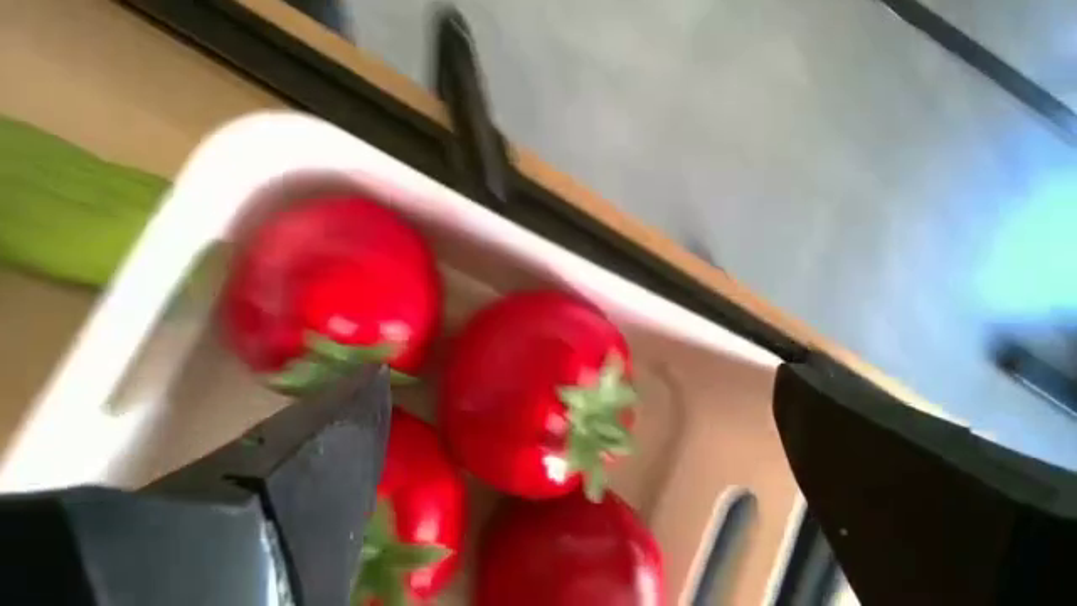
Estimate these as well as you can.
To fit around the red tomato at [535, 398], the fingers should spread 6.5 centimeters.
Measured from the camera, the bumpy green cucumber is 16.7 centimeters away.
In camera coordinates, the red tomato at [535, 398] has a depth of 17.3 centimeters.
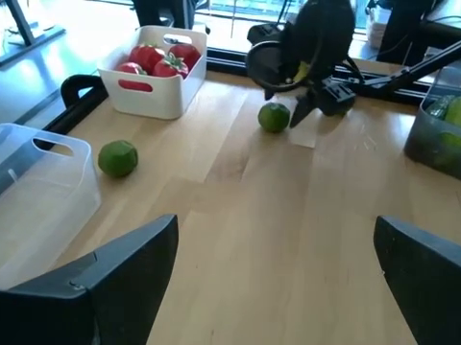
To fit around the green fruit at [117, 157], the fingers should spread 4.9 centimeters.
Measured from the camera, the red tomato at [183, 51] is 58.6 centimeters away.
In camera coordinates, the green fruit at [117, 157] has a depth of 41.5 centimeters.
